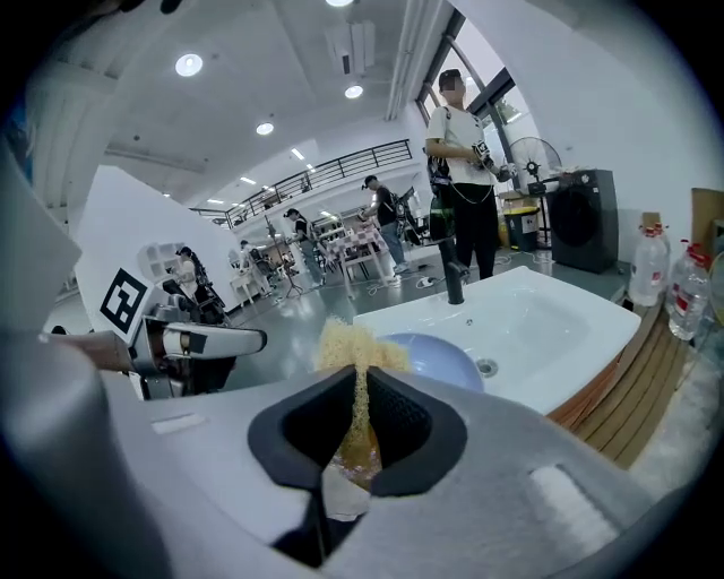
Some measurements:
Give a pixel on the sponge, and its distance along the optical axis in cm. (353,346), 11 centimeters
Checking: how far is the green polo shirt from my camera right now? Not in this picture.
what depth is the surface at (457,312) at 40 centimeters.
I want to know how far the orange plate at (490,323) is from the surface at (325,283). Not in this picture.
